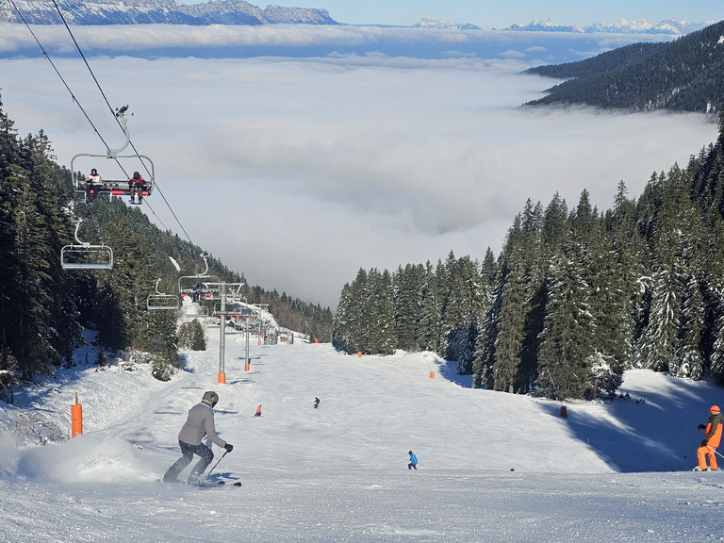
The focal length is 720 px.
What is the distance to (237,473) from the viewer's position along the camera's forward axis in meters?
16.7

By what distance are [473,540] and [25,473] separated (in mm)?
8132

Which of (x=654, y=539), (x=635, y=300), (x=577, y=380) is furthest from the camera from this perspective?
(x=635, y=300)

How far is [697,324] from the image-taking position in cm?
6128

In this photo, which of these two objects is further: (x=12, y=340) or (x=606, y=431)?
(x=606, y=431)

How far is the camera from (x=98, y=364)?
1838 inches

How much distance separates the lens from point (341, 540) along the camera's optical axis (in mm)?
8758

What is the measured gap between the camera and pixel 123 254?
2301 inches

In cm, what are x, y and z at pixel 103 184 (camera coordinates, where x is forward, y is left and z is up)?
(2427, 877, 296)

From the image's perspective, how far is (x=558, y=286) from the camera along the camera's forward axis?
52969 millimetres

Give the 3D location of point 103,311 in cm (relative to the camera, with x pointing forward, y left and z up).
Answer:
(5572, 2014, -312)

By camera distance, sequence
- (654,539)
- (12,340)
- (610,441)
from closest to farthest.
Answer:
1. (654,539)
2. (12,340)
3. (610,441)

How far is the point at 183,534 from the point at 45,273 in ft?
102

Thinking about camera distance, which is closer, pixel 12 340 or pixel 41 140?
pixel 12 340

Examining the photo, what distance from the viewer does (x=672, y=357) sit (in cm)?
6375

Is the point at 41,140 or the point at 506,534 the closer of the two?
the point at 506,534

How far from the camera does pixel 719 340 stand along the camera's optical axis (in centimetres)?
5697

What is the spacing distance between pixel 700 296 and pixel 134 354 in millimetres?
47680

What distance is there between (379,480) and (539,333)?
42563mm

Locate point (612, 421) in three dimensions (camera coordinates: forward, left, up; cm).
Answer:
(4638, -1621, -974)

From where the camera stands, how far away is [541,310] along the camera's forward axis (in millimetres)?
59750

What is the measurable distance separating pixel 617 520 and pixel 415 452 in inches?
792

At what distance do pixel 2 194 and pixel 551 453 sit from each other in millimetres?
27944
